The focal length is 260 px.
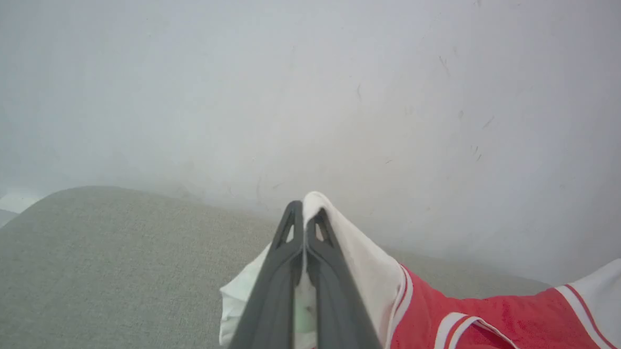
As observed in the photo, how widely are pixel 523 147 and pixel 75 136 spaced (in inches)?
34.60

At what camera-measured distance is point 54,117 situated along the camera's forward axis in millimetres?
453

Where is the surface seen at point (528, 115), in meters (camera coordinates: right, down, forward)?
(0.420, -0.114, 0.484)

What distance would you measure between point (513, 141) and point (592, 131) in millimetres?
177

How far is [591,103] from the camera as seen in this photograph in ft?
1.555

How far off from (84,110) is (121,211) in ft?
0.757

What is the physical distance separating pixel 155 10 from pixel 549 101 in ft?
2.292

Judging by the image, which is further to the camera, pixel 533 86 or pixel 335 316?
pixel 533 86

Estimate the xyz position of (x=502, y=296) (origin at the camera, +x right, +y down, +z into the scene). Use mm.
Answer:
(202, 129, 268)

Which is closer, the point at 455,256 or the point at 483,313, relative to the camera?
the point at 483,313

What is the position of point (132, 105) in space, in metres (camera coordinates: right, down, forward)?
(-0.311, -0.120, 0.450)

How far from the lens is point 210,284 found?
302 millimetres

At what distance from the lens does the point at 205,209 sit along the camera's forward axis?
42.5 centimetres

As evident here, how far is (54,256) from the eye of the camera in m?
0.276

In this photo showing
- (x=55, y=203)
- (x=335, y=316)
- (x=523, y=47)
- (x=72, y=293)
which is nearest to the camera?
(x=335, y=316)

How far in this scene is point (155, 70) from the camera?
1.383ft

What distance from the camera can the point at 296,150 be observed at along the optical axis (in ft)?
1.667

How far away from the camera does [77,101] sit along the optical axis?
1.446ft

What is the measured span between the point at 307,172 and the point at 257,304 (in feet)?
1.552

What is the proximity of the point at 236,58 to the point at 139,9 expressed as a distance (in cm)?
15.3

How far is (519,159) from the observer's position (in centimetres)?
53.5

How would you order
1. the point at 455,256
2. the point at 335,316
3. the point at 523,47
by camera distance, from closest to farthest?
the point at 335,316 < the point at 523,47 < the point at 455,256

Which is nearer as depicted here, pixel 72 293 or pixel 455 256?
pixel 72 293
